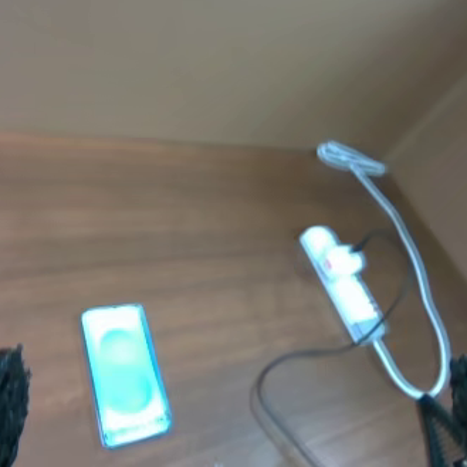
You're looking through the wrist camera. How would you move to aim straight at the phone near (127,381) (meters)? left by 0.130 meters / down by 0.301 meters
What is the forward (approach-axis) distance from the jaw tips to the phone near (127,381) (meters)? 0.287 meters
